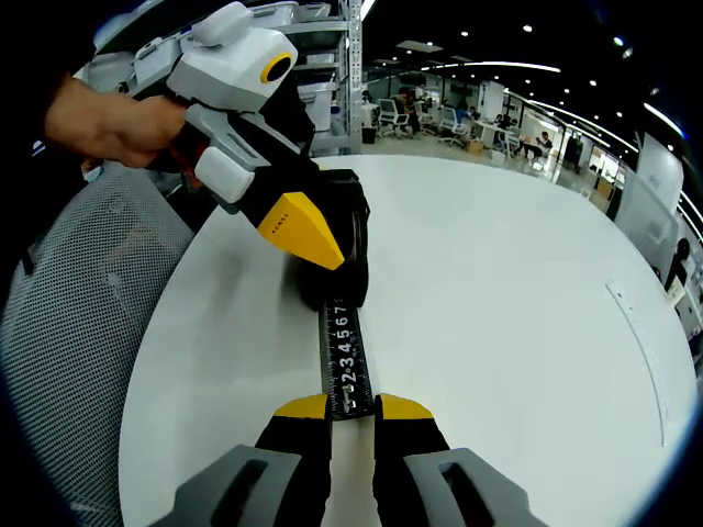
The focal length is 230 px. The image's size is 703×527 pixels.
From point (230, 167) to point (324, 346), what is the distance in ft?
0.381

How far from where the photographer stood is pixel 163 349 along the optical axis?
5.43 inches

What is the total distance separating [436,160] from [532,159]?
187.62 inches

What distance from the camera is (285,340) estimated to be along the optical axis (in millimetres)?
153

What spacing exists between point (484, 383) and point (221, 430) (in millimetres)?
173

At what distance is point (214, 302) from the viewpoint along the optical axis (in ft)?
0.576

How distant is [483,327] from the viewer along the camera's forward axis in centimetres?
15.9

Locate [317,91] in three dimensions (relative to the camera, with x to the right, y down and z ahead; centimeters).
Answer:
(-15.2, -79.8, 73.7)

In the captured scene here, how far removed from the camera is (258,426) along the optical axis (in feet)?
0.360

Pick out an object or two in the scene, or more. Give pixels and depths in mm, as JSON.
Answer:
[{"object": "blade", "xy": [343, 356], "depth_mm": 129}]

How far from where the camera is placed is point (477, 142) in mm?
3186

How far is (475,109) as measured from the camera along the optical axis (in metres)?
3.435

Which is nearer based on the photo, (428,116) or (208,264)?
(208,264)

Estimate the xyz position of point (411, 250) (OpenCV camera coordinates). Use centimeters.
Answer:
(5.6, -2.9, 22.2)

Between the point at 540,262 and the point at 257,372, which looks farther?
the point at 540,262

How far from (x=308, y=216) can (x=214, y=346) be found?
11.8 cm

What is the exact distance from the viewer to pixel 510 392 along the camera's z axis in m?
0.120

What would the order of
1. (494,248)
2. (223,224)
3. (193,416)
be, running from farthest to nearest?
(223,224)
(494,248)
(193,416)
